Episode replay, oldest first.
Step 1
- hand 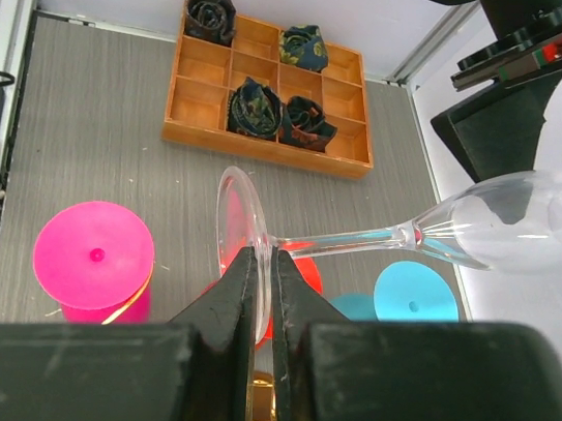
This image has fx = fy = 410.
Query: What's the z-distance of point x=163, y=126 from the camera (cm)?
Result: 58.5 centimetres
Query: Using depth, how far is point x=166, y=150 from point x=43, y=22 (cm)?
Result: 28.4 centimetres
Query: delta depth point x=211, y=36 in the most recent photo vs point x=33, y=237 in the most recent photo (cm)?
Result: 16.1 centimetres
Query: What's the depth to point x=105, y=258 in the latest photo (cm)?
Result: 27.2 centimetres
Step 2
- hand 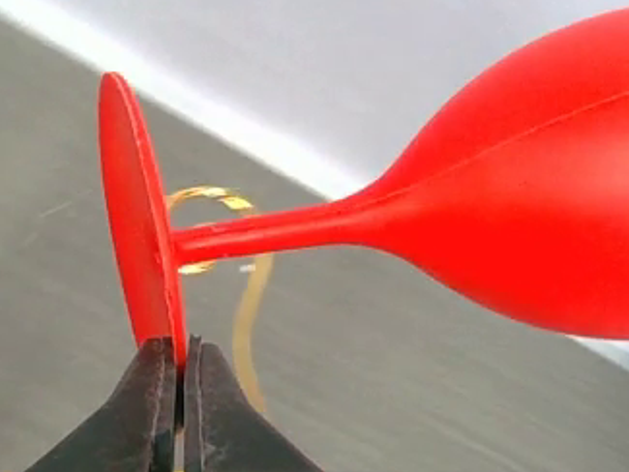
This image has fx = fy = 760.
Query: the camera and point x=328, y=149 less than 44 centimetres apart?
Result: no
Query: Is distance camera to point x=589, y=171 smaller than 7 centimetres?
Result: no
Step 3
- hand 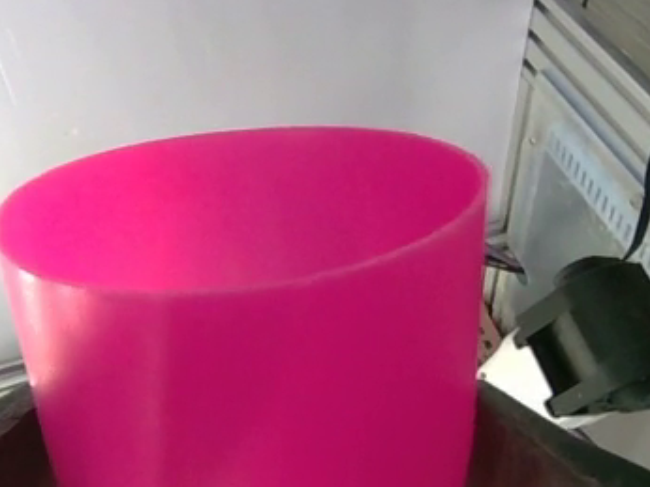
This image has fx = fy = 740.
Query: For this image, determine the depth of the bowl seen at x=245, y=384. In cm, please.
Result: 9.2 centimetres
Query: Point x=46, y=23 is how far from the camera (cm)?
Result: 53.0 centimetres
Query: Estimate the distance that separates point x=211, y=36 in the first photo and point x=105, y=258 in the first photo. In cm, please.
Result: 49.6 centimetres
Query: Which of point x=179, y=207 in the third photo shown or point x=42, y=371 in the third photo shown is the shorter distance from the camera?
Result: point x=42, y=371 in the third photo shown
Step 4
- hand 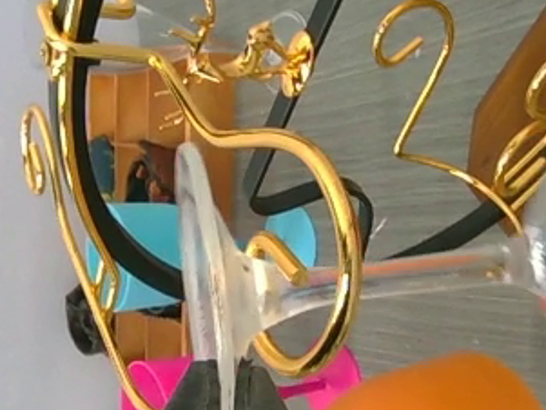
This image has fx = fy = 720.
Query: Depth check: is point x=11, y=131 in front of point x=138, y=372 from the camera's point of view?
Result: no
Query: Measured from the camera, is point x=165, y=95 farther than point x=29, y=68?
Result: no
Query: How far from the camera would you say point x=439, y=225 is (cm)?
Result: 46.9 centimetres
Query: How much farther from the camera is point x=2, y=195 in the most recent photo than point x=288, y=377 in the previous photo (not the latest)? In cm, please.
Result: 74.7 centimetres
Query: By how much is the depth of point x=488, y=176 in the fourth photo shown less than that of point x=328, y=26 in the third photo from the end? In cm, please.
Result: 17.4 centimetres
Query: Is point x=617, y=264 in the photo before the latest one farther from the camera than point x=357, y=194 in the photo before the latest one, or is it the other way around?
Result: point x=617, y=264 in the photo before the latest one
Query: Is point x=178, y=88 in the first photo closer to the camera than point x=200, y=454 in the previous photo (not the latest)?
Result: no
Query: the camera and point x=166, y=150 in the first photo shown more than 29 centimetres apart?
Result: yes
